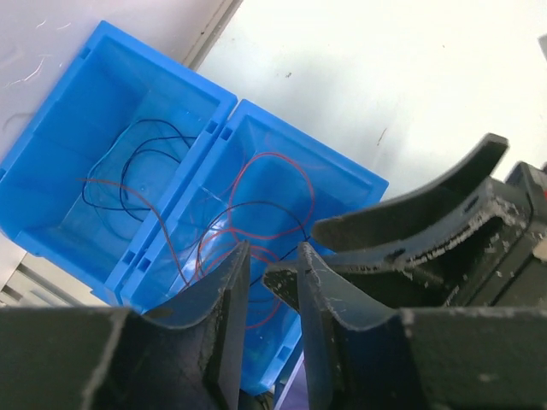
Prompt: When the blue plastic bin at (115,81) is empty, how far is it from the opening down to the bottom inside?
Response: 10.8 cm

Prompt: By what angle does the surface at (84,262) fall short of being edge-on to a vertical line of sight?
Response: 3°

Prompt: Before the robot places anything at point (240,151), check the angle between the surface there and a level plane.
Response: 89°

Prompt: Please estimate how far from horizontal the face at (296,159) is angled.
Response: 87°

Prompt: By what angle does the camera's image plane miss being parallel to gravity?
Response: 84°

